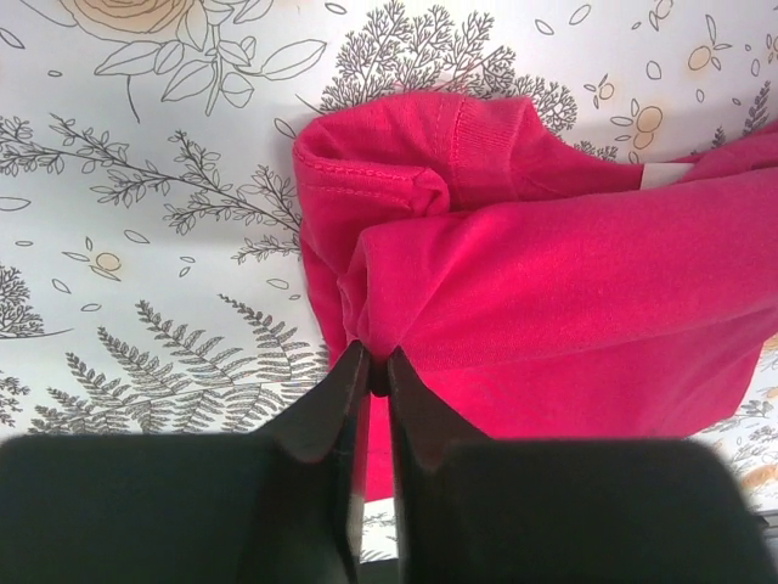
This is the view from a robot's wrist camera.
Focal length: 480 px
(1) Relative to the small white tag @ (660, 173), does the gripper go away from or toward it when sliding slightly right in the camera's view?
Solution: toward
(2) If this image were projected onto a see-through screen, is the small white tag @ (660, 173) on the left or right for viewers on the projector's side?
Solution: right
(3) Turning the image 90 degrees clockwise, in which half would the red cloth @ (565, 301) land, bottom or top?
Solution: bottom
